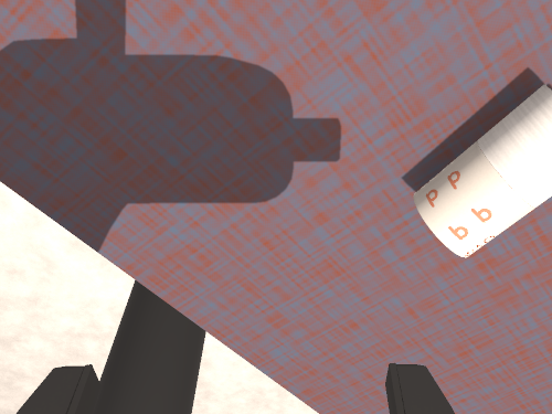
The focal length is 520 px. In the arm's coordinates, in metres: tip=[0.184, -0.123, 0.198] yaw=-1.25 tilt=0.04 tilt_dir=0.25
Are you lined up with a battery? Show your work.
Battery: at (508, 172)
Going straight down, the gripper lands at: (263, 162)
Offset right in the image ≈ 0.087 m
Offset up in the image ≈ 0.013 m
Image right, in the arm's axes = (cos(yaw), sin(yaw)) = (cos(-1.25), sin(-1.25)) = (0.315, -0.949)
Image up, in the arm's axes = (-sin(yaw), cos(yaw)) = (0.949, 0.315)
Move = offset right * image right + offset up * image up = 0.087 * (0.315, -0.949) + 0.013 * (0.949, 0.315) = (0.040, -0.078) m
New position = tip + move = (0.184, -0.123) + (0.040, -0.078) = (0.224, -0.201) m
Distance to move = sqrt(0.040^2 + (-0.078)^2) = 0.088 m
Lined up (within 0.02 m)? 0.088 >= 0.02, so no
